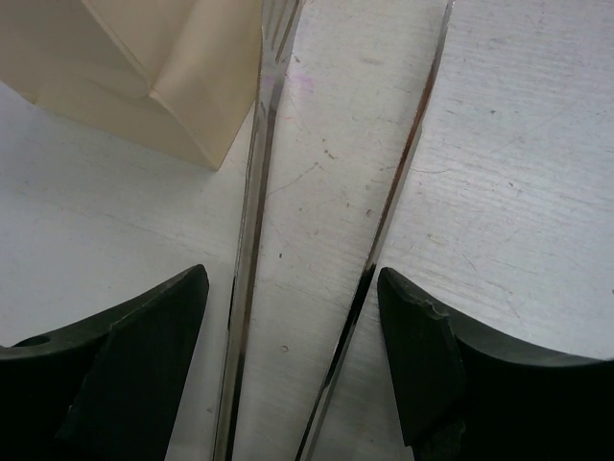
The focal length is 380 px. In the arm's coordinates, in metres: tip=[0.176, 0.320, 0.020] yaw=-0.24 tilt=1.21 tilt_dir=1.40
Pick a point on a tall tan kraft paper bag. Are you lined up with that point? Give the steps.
Tall tan kraft paper bag: pixel (156, 72)
Going straight down, the gripper lands at: (296, 282)
Offset right in the picture ≈ -0.033 m
Offset up in the picture ≈ 0.055 m
Picture right, in the arm's axes = (cos(yaw), sin(yaw)) = (cos(-0.24), sin(-0.24)) = (0.971, -0.238)
Picture up, in the arm's axes = (-sin(yaw), cos(yaw)) = (0.238, 0.971)
Move = offset right × picture right + offset up × picture up = -0.033 × (0.971, -0.238) + 0.055 × (0.238, 0.971) = (-0.019, 0.061) m
Target = tip + move = (0.176, 0.320) + (-0.019, 0.061) = (0.157, 0.381) m
Length of the move = √((-0.019)² + 0.061²) = 0.064 m
Lined up (within 0.02 m)? 0.064 ≥ 0.02, so no
